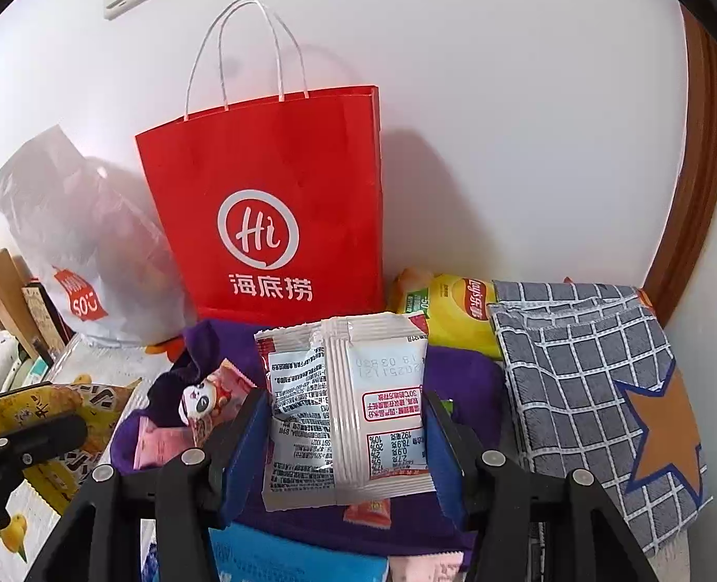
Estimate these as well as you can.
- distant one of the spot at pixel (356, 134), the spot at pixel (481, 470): The spot at pixel (356, 134).
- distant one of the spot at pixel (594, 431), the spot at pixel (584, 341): The spot at pixel (584, 341).
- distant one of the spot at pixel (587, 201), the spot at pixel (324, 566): The spot at pixel (587, 201).
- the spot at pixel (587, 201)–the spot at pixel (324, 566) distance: 480 mm.
